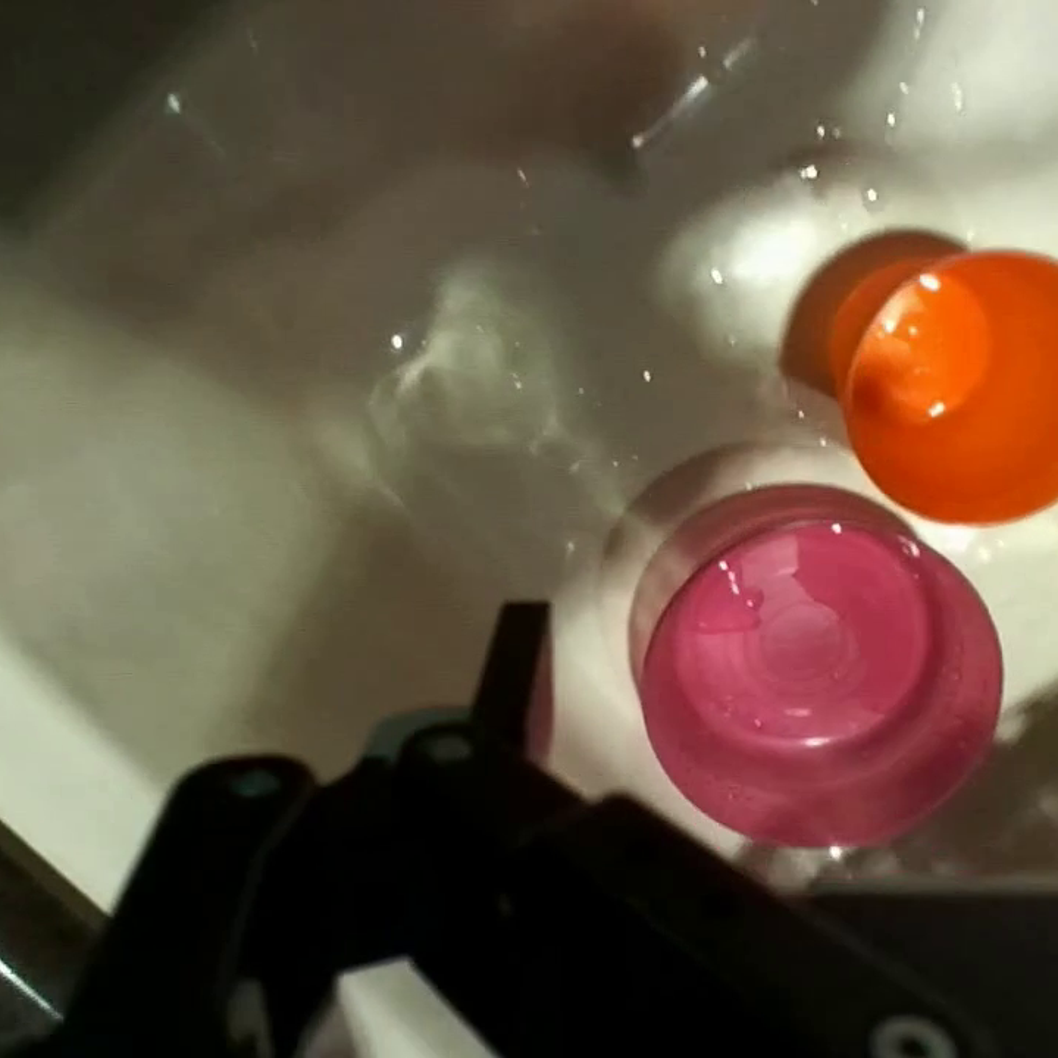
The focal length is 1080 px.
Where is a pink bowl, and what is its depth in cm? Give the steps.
Pixel: (819, 670)
Edges: (712, 817), (928, 549)
Span in pixels = sqrt((928 - 712)^2 + (817 - 549)^2) = 344 px
True span: about 11.9 cm
Distance from the camera = focal length * true span / span in pixels = 1080 * 11.9 / 344 = 37.4 cm
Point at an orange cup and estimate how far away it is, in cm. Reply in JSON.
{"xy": [974, 347], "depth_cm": 33.7}
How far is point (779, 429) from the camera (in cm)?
37.8
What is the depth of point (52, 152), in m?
0.191
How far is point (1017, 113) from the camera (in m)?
0.342
